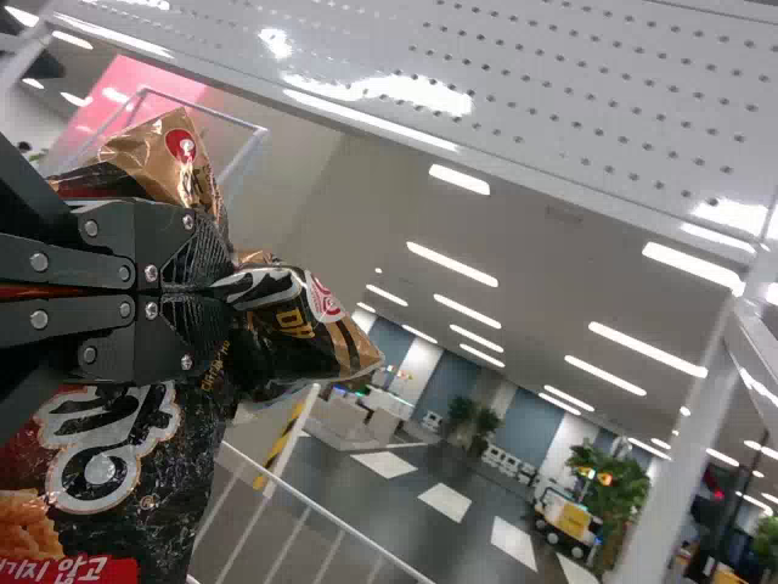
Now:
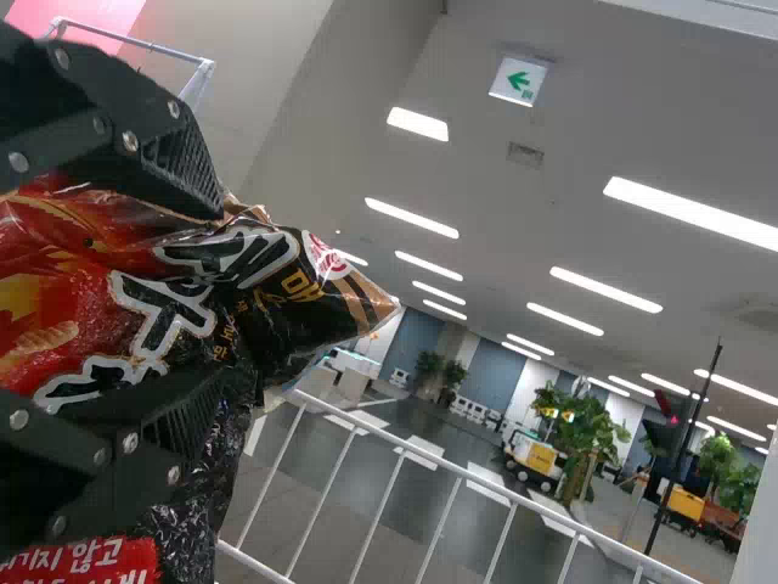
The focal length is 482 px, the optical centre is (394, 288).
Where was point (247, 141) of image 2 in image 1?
[291, 199]
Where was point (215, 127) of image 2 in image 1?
[265, 184]
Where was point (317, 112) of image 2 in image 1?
[358, 173]
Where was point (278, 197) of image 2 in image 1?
[316, 250]
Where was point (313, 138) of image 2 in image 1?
[352, 196]
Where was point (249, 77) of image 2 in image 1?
[299, 141]
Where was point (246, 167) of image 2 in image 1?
[288, 222]
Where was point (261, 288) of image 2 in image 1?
moved
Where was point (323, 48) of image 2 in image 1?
hidden
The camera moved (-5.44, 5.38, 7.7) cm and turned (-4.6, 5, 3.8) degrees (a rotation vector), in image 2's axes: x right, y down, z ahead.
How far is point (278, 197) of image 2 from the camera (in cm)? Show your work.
Match in image 1: (316, 250)
Lens distortion: small
With the camera's turn undone = (316, 250) rotated by (4.6, -5, -3.8) degrees = (267, 217)
Parallax in y = 217 - 197 = 20 px
Pixels from centre = 217 - 288 = -71 px
Depth = (focal length * move down - pixels from centre * move ahead) / parallax = (482 * 5.38 - (-71) * 7.7) / 20 = (2593.16 - (-546.7)) / 20 = 3139.86 / 20 = 157.0 cm
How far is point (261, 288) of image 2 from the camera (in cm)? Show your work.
Match in image 1: it moved, so can't triangulate
Depth by eye: about 20.1 cm
